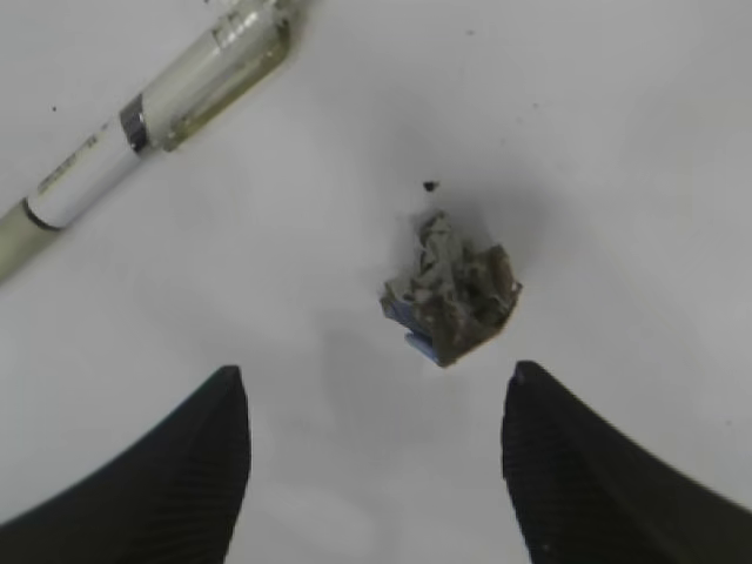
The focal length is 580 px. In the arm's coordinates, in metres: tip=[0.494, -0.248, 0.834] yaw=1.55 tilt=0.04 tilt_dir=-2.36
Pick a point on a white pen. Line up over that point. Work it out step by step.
White pen: pixel (154, 112)
Where the gripper would land: (374, 283)
Offset right in the image ≈ -0.054 m
Offset up in the image ≈ 0.049 m
Image right, in the arm's axes = (cos(yaw), sin(yaw)) = (cos(1.55), sin(1.55)) = (0.021, 1.000)
Image up, in the arm's axes = (-sin(yaw), cos(yaw)) = (-1.000, 0.021)
Move = offset right × image right + offset up × image up = -0.054 × (0.021, 1.000) + 0.049 × (-1.000, 0.021) = (-0.050, -0.053) m
New position = tip + move = (0.494, -0.248) + (-0.050, -0.053) = (0.444, -0.301) m
Distance to move = √((-0.050)² + (-0.053)²) = 0.073 m
Already lined up (within 0.02 m)? 0.073 ≥ 0.02, so no
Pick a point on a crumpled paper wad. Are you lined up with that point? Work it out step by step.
Crumpled paper wad: pixel (452, 300)
Where the gripper would land: (374, 283)
Offset right in the image ≈ 0.019 m
Offset up in the image ≈ 0.008 m, after correcting for the viewing angle (in raw pixels, the point is below the landing spot)
Image right, in the arm's axes = (cos(yaw), sin(yaw)) = (cos(1.55), sin(1.55)) = (0.021, 1.000)
Image up, in the arm's axes = (-sin(yaw), cos(yaw)) = (-1.000, 0.021)
Move = offset right × image right + offset up × image up = 0.019 × (0.021, 1.000) + 0.008 × (-1.000, 0.021) = (-0.008, 0.019) m
New position = tip + move = (0.494, -0.248) + (-0.008, 0.019) = (0.486, -0.229) m
Distance to move = √((-0.008)² + 0.019²) = 0.021 m
Lined up (within 0.02 m)? 0.021 ≥ 0.02, so no
